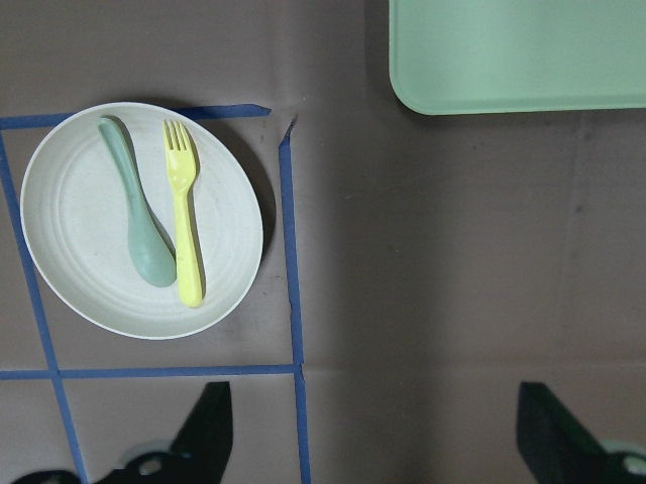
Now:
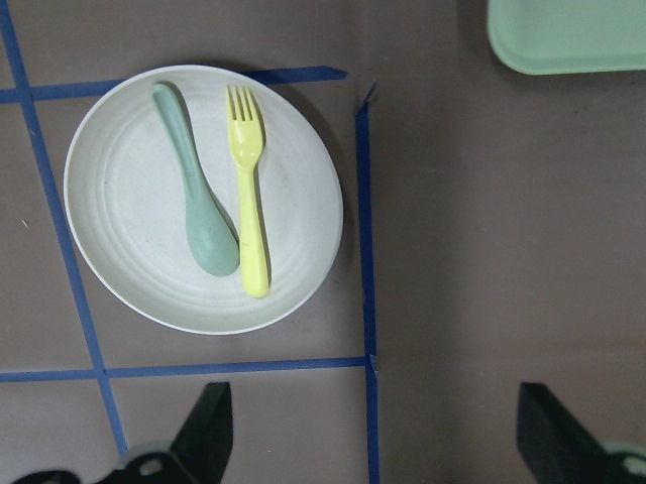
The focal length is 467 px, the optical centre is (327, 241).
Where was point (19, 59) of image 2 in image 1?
out of view
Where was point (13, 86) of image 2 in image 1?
out of view
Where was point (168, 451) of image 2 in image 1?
on the gripper
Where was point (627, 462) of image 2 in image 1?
on the gripper
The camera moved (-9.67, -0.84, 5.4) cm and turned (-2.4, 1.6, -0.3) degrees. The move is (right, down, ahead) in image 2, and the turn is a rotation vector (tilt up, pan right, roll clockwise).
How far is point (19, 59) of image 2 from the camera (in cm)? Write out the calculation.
Same point in image 1: out of view, so can't triangulate
Estimated depth ≈ 31.1 cm
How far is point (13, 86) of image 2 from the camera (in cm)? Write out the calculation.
Same point in image 1: out of view, so can't triangulate
Estimated depth ≈ 31.6 cm
